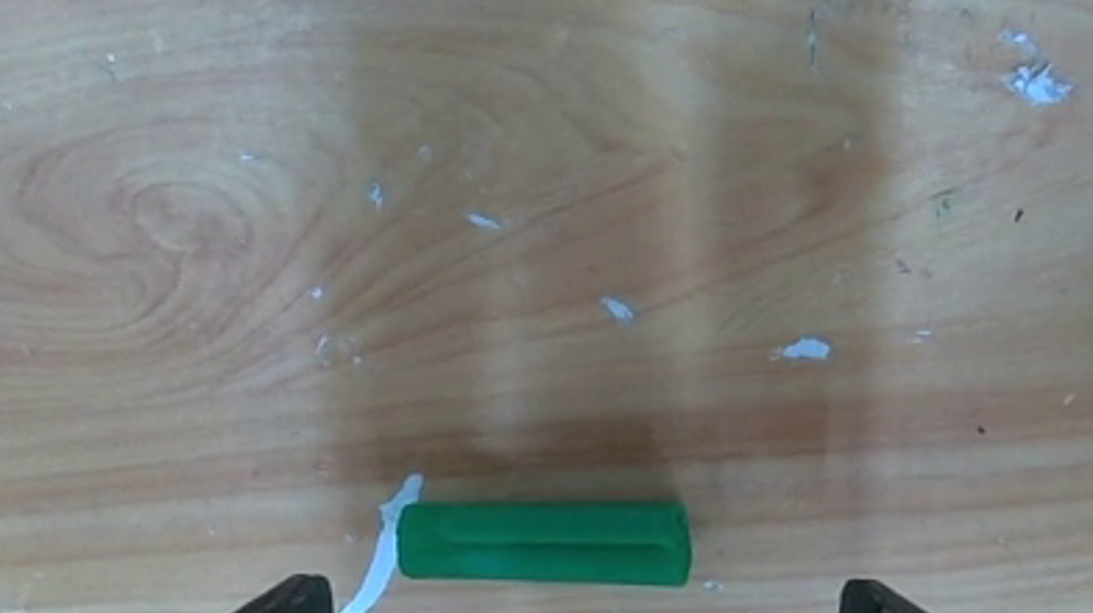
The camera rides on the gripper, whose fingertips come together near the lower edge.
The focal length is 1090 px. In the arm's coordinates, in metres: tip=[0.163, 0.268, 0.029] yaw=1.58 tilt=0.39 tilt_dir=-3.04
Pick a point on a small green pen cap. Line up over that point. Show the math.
Small green pen cap: pixel (634, 539)
Going straight down, the gripper lands at: (548, 574)
Offset right in the picture ≈ 0.012 m
Offset up in the picture ≈ 0.006 m
Picture right, in the arm's axes = (cos(yaw), sin(yaw)) = (cos(1.58), sin(1.58)) = (-0.009, 1.000)
Picture up, in the arm's axes = (-sin(yaw), cos(yaw)) = (-1.000, -0.009)
Move = offset right × picture right + offset up × picture up = 0.012 × (-0.009, 1.000) + 0.006 × (-1.000, -0.009) = (-0.006, 0.012) m
New position = tip + move = (0.163, 0.268) + (-0.006, 0.012) = (0.157, 0.280) m
Length of the move = √((-0.006)² + 0.012²) = 0.013 m
Lined up already (within 0.02 m)? 0.013 < 0.02, so yes
